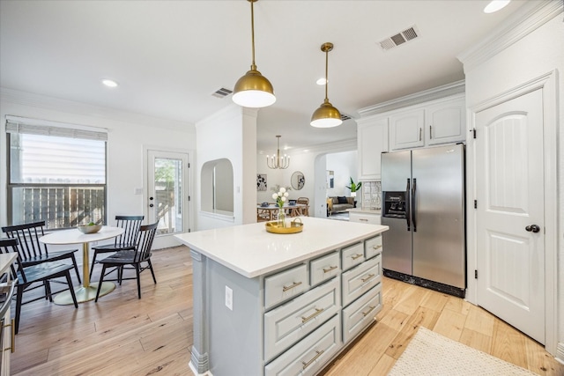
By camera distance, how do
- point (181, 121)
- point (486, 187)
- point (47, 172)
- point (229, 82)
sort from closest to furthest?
point (486, 187)
point (229, 82)
point (47, 172)
point (181, 121)

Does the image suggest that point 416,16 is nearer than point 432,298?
Yes

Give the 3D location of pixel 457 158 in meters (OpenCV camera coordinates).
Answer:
(1.96, -0.32, 2.61)

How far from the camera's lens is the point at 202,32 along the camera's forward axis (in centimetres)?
210

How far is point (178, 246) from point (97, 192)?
5.86 ft

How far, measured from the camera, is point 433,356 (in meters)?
1.75

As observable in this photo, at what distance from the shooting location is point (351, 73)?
2850mm

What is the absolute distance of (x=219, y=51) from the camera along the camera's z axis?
2385mm

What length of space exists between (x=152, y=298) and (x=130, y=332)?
0.64 metres

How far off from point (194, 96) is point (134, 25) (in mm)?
1531

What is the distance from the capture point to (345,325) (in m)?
1.72

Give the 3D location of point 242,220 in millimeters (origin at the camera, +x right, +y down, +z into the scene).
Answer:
(-636, 529, 3795)

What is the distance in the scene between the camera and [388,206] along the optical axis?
10.8 feet

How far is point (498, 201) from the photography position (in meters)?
2.19

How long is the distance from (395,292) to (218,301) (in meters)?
2.26

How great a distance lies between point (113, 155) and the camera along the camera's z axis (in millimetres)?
4168

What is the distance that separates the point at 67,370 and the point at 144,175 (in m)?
3.43

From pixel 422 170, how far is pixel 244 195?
2.54m

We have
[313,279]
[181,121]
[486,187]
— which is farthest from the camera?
[181,121]

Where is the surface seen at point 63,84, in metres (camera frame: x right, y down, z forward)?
(-2.90, -1.38, 3.11)

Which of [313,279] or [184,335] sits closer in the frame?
[313,279]

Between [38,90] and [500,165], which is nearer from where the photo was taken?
[500,165]

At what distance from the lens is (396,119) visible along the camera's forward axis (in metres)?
3.54
